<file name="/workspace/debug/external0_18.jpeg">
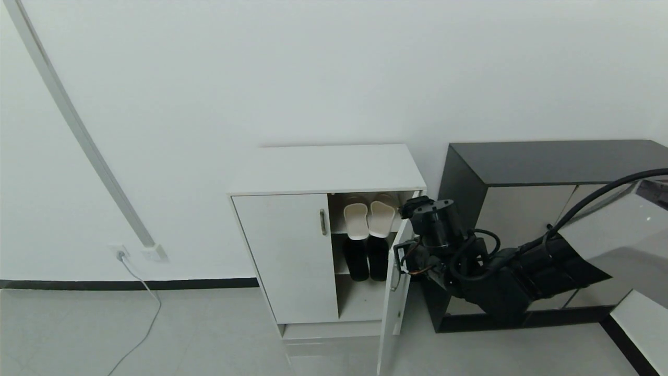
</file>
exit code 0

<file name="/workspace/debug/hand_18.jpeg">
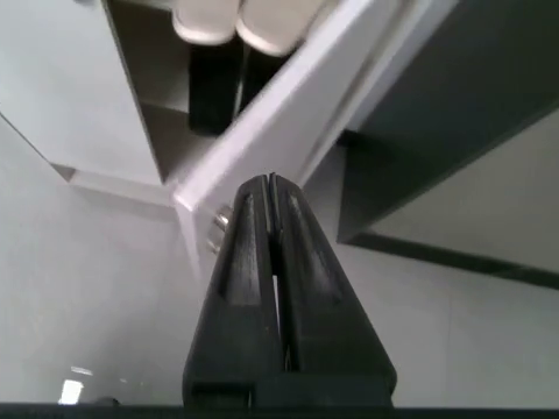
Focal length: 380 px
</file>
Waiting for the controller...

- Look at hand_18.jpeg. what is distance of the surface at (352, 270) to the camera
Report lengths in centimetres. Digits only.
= 107
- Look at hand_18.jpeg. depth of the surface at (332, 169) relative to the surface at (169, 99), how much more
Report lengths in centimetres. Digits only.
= 47
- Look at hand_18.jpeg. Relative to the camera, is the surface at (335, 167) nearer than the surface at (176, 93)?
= No.
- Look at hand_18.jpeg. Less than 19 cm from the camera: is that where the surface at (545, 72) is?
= No.
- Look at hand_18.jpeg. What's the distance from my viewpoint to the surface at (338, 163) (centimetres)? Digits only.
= 114
